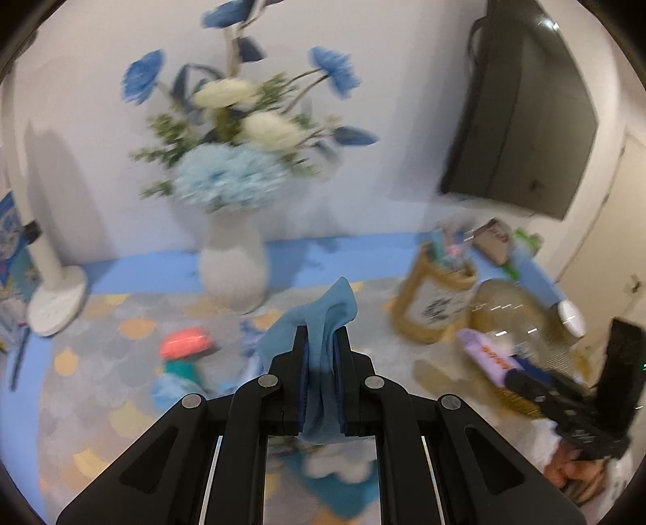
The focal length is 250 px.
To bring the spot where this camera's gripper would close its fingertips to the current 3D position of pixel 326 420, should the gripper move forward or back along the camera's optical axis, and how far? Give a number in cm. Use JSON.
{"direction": "back", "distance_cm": 4.2}

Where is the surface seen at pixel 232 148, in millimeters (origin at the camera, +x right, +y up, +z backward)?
(-75, 103, -186)

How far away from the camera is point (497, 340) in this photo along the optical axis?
285 mm

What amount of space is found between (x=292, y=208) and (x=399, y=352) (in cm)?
29.8

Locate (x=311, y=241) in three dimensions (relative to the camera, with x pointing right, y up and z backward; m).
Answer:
(-0.016, 0.053, -0.484)

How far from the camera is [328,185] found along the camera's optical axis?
425 millimetres

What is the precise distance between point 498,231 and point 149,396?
2.558 ft

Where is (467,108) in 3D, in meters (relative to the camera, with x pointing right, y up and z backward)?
(0.236, 0.256, -0.281)

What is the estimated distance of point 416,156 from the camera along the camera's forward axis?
43.1 centimetres

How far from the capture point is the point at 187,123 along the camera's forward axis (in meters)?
0.219

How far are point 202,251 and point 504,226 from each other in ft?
2.217

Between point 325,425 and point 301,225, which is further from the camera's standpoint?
point 301,225

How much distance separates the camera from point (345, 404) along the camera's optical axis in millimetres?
67

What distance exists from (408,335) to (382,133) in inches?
13.27

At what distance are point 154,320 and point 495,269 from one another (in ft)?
2.424

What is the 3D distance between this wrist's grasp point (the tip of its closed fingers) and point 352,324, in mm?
219

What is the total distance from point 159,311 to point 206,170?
229 mm

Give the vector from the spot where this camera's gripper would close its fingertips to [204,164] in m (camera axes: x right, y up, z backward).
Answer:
(-0.096, 0.122, -0.049)

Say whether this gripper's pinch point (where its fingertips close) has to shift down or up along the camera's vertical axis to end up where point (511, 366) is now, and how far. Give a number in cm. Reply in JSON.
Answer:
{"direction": "down", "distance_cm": 4.1}

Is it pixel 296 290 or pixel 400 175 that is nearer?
pixel 296 290

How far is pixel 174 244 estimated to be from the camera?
0.395m

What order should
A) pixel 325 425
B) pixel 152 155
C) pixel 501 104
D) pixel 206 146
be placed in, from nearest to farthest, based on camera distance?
pixel 325 425
pixel 206 146
pixel 152 155
pixel 501 104

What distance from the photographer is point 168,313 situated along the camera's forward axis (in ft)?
0.976

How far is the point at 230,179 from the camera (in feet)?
0.615

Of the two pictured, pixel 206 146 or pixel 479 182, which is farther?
pixel 479 182

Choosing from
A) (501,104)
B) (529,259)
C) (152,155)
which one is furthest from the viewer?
(529,259)

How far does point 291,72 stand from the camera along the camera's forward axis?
26.8 centimetres
